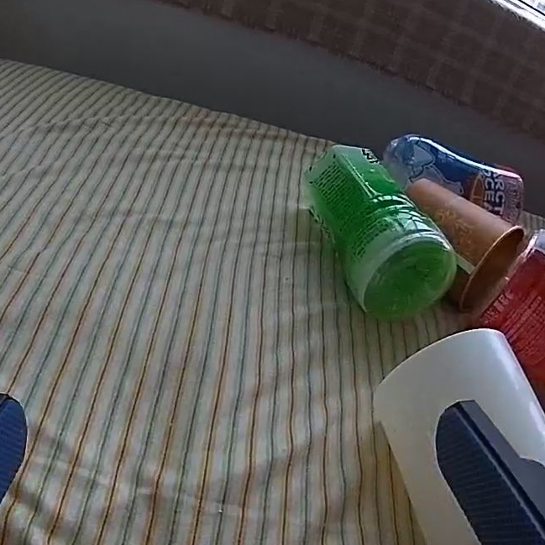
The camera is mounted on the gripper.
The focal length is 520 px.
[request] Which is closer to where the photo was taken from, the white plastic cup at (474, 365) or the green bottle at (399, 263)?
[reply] white plastic cup
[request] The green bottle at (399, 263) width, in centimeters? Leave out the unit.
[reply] 5.5
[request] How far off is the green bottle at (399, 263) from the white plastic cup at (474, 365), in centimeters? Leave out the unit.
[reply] 8.6
